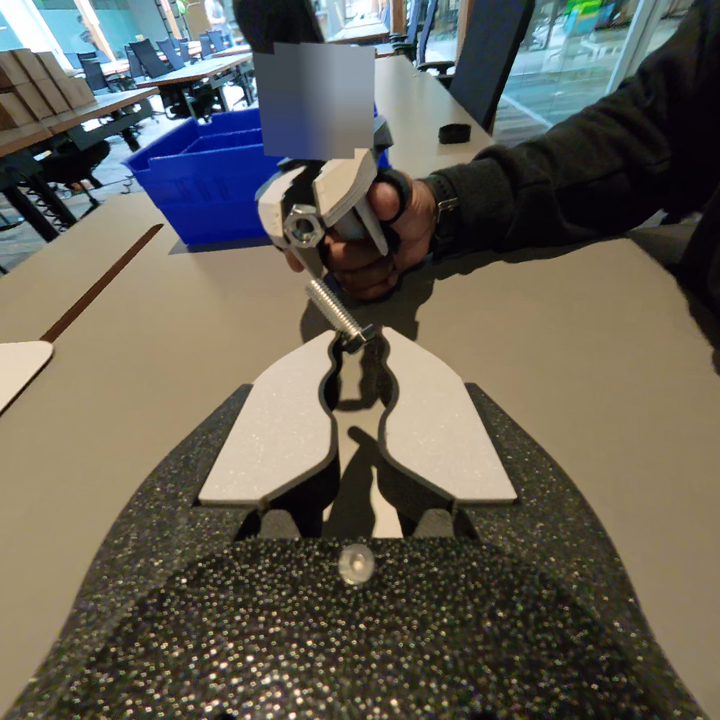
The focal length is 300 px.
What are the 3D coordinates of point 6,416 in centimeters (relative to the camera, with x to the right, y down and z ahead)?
(-28.2, 4.5, 24.1)

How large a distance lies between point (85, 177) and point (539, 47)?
16.326 ft

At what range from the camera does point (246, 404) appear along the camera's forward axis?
8.8 centimetres

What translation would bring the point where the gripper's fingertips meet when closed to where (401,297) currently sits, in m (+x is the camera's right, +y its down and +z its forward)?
(0.039, -0.050, 0.142)

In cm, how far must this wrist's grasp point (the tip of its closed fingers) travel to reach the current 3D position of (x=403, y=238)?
13.5

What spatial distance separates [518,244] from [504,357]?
0.142 meters

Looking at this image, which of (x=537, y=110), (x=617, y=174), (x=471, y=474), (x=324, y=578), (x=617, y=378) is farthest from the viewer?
(x=537, y=110)

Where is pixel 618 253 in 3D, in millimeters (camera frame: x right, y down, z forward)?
(252, -104, 294)

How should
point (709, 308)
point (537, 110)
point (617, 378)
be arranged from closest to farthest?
1. point (617, 378)
2. point (709, 308)
3. point (537, 110)

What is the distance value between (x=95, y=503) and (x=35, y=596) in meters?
0.046

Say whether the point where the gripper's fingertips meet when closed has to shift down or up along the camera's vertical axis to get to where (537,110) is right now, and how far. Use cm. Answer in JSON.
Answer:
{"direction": "up", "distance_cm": 278.6}

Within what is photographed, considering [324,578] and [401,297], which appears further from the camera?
[401,297]

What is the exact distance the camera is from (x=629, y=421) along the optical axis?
18.5 cm

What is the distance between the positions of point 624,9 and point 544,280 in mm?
4724

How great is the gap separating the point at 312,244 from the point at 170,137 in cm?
41.9

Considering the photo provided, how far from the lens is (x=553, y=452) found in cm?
17.8

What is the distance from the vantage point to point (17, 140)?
1375mm

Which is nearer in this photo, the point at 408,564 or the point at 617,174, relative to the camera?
the point at 408,564

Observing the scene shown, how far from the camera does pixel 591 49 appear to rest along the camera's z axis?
3183 mm

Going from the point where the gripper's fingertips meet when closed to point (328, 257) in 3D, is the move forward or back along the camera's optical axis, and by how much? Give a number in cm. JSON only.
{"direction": "forward", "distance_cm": 8.8}

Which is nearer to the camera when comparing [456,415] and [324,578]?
[324,578]

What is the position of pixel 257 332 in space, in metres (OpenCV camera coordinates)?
(-0.094, -0.026, 0.276)

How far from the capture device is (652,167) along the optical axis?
0.838ft

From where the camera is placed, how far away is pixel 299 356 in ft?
0.357

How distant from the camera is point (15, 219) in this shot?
9.783ft

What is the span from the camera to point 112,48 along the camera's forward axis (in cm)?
477.5

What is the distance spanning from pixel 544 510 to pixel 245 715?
59 mm
